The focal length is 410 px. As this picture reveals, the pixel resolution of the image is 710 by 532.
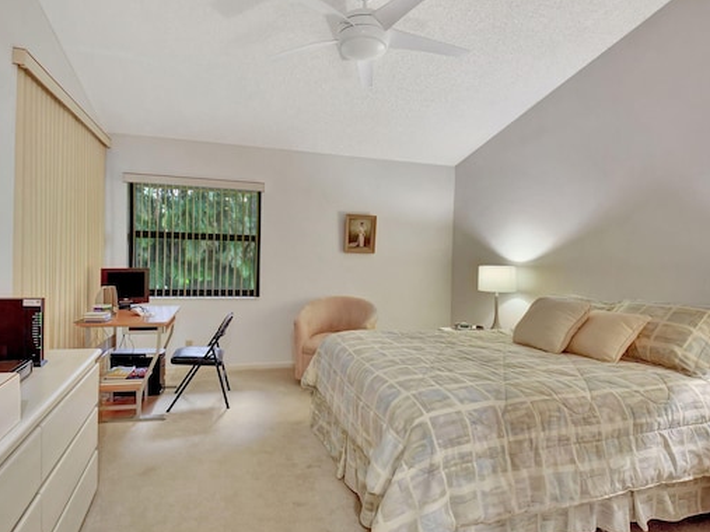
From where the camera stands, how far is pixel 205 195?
439cm

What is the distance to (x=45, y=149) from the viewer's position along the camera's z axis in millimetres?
2690

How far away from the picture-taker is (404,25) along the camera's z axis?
293cm

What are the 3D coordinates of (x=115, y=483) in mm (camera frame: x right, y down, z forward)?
(-1343, 1217, 2224)

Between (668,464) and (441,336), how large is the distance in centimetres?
144

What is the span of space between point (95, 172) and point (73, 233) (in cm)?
78

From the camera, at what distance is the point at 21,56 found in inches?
87.7

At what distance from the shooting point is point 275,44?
3030 mm

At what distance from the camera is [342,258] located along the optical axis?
486 centimetres

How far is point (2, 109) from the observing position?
6.87ft

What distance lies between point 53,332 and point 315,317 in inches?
91.8

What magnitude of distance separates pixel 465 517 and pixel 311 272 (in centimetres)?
336

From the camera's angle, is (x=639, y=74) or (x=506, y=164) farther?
(x=506, y=164)

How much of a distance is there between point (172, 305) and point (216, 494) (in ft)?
7.99

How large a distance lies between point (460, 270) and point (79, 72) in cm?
436

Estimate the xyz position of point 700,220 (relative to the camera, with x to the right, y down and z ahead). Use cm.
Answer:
(220, -29, 275)

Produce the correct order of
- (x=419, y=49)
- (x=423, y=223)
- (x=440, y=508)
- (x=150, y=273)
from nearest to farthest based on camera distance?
(x=440, y=508)
(x=419, y=49)
(x=150, y=273)
(x=423, y=223)

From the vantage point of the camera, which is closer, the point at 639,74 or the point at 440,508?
the point at 440,508

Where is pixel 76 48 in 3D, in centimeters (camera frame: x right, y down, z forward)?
(-207, -162, 291)

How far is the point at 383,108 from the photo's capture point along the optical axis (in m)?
3.98

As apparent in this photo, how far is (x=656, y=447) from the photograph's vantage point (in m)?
2.00

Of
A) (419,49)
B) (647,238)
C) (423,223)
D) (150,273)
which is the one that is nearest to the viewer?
(419,49)

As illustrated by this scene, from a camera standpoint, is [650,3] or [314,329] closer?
[650,3]
